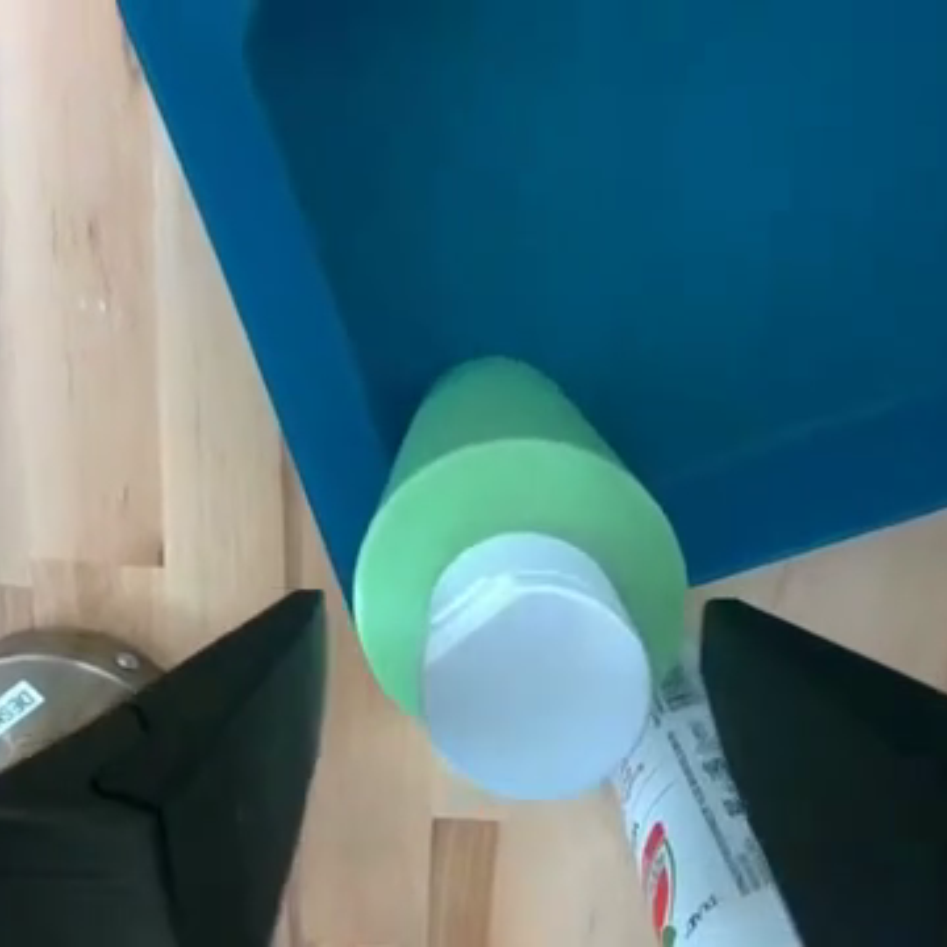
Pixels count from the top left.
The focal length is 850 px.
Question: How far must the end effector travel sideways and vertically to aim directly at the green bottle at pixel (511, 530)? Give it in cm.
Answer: Left: 0.0 centimeters and up: 0.8 centimeters.

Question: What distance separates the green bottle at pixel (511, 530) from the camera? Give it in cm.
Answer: 11.8 centimeters.

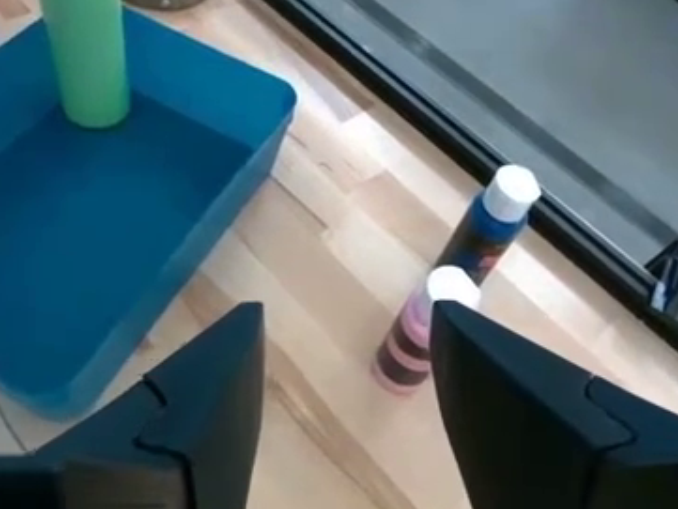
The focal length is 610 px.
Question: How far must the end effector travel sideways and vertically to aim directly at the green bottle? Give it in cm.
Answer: Left: 15.1 centimeters and up: 3.4 centimeters.

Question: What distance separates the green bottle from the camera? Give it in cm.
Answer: 38.9 centimeters.

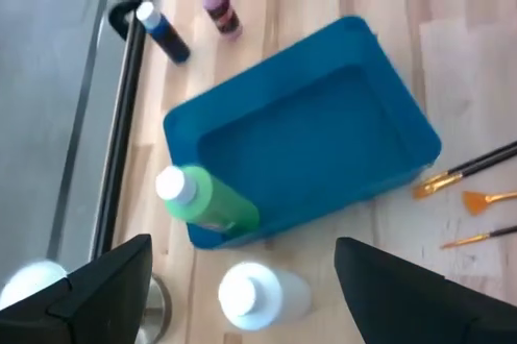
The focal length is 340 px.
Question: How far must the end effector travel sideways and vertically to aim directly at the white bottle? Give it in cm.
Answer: Right: 2.4 centimeters and down: 9.6 centimeters.

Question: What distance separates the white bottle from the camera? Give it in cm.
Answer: 23.9 centimeters.

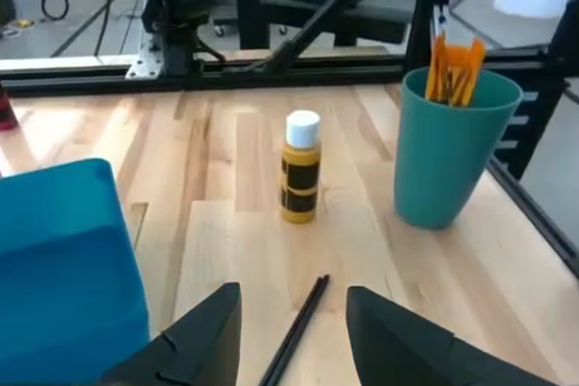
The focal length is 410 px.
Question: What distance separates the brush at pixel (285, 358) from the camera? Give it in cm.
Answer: 27.1 centimeters.

